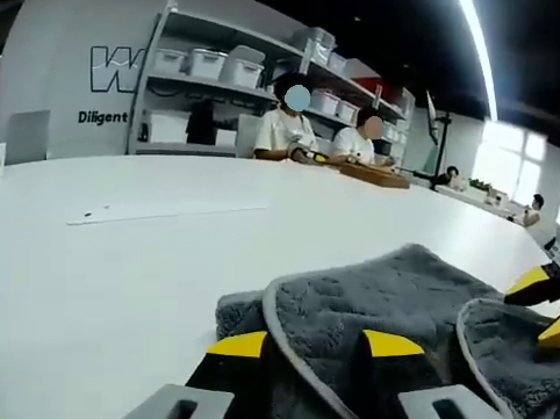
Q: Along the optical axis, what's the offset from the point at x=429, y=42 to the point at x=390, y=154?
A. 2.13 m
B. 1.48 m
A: A.
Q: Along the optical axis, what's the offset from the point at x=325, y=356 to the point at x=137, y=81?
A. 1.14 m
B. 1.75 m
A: B.
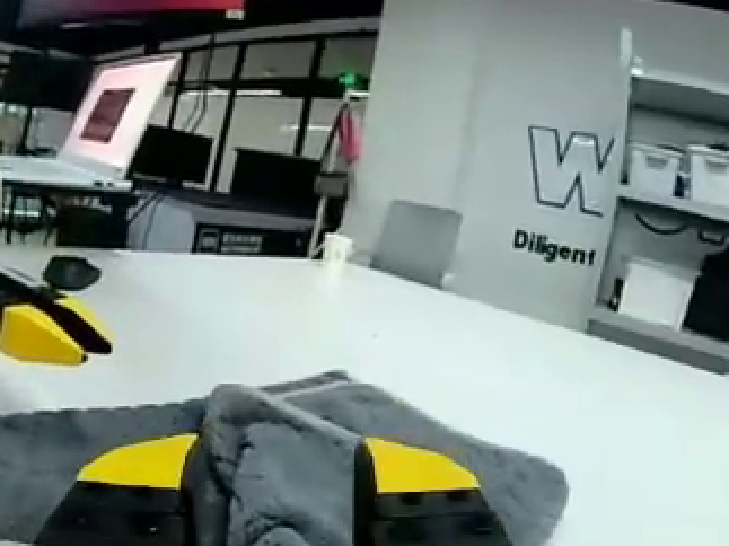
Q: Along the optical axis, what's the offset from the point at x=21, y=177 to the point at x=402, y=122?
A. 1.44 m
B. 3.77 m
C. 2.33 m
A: C.
